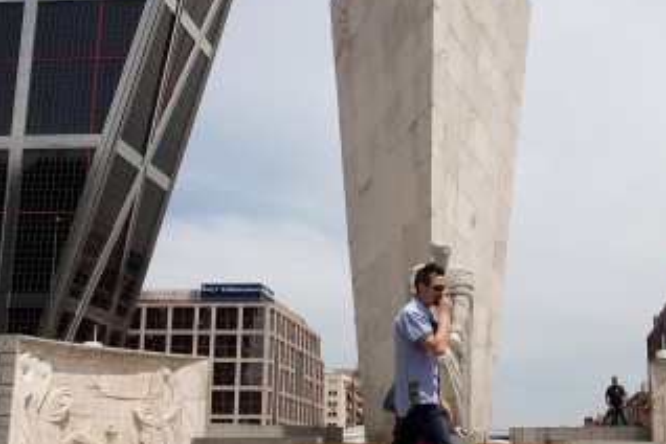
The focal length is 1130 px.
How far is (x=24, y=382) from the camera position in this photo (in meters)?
18.0

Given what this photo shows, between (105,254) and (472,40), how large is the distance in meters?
45.7

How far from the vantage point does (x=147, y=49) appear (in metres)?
62.7

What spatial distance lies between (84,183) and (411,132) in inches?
1724

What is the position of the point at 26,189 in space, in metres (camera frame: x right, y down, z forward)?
(-16.11, -1.82, 61.64)

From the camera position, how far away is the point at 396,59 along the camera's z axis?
20.8 m

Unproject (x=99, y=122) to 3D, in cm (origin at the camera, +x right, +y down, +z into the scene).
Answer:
(-1240, -539, 6162)

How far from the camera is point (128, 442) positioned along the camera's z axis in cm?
2009

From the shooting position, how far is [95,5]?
206 ft

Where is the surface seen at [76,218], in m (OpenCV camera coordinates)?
(-13.31, -0.26, 60.81)

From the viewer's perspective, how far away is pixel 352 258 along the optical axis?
22843mm

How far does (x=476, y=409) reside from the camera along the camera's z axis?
1974 cm

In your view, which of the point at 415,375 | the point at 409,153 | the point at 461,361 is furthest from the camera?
the point at 409,153

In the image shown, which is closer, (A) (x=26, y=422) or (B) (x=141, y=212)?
(A) (x=26, y=422)

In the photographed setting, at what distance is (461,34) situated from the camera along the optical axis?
66.1 ft

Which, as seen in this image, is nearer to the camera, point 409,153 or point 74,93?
point 409,153

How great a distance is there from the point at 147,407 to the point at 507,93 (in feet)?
30.8

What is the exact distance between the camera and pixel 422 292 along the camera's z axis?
6643mm

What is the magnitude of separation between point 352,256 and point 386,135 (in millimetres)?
2962

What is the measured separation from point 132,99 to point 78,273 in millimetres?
9737

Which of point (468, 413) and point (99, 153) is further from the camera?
point (99, 153)

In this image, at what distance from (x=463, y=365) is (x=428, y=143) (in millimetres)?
4109

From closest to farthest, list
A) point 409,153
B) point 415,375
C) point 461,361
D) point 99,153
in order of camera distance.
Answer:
1. point 415,375
2. point 461,361
3. point 409,153
4. point 99,153
